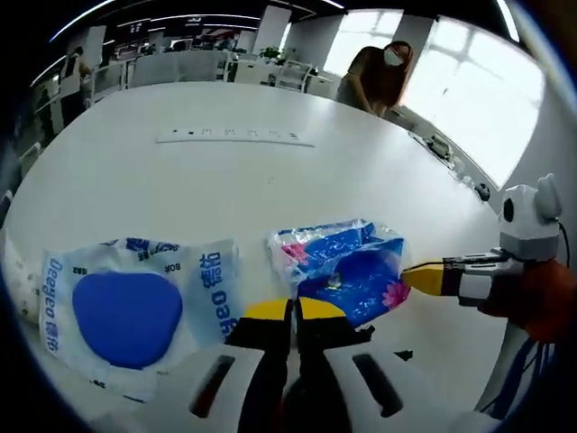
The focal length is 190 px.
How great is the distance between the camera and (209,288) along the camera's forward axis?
108 mm

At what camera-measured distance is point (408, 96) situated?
1882mm

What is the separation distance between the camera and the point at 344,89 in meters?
1.091

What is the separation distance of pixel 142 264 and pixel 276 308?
0.112 m

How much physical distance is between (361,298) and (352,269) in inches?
1.07

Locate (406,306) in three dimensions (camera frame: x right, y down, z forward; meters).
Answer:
(0.121, 0.097, 0.161)

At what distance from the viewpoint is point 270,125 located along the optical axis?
36.7 cm

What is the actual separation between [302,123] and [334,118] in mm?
200

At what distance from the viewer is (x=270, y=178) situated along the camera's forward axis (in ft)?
0.791

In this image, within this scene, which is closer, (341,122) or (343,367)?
(343,367)

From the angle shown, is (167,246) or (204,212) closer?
(167,246)

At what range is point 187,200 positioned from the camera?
17.8cm

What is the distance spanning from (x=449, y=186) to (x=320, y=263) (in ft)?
2.377

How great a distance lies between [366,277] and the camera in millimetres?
156

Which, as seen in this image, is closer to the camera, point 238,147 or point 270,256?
point 270,256

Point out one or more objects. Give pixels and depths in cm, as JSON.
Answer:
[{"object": "big white table", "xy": [270, 180], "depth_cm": 23.8}, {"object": "blue tissue pack", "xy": [347, 266], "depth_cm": 15.3}, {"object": "long flat strip", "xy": [236, 137], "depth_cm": 29.4}]

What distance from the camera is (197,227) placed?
0.529 ft

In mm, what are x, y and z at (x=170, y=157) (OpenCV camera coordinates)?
(-172, -81, 217)
